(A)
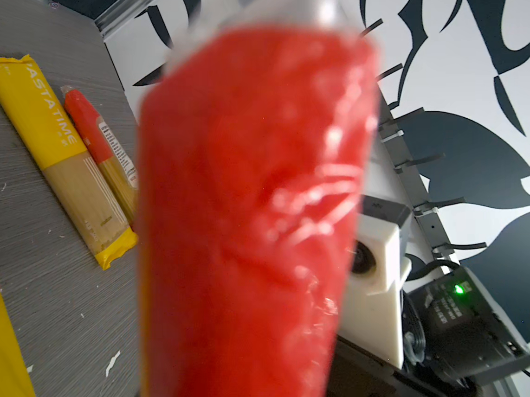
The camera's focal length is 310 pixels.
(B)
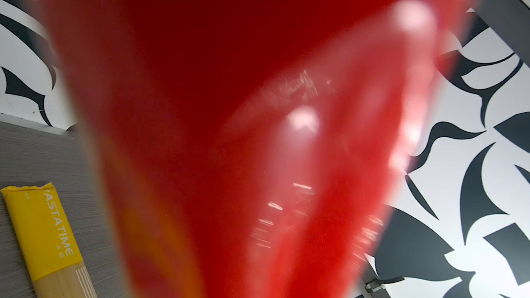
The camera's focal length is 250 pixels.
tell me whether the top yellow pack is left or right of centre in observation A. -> left
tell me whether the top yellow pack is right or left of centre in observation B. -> left
